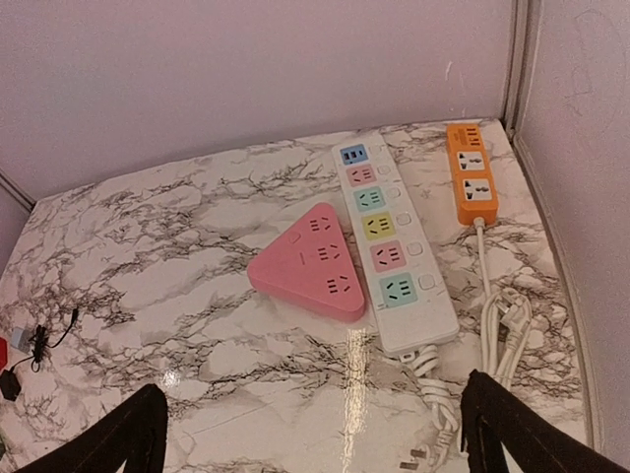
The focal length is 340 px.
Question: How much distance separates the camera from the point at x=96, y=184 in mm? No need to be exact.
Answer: 671 millimeters

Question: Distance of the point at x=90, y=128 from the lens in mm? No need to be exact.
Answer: 568 millimeters

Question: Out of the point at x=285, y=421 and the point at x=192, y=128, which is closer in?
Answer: The point at x=285, y=421

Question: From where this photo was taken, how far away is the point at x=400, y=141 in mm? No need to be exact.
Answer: 495 millimeters

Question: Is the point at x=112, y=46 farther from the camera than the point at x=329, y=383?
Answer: Yep

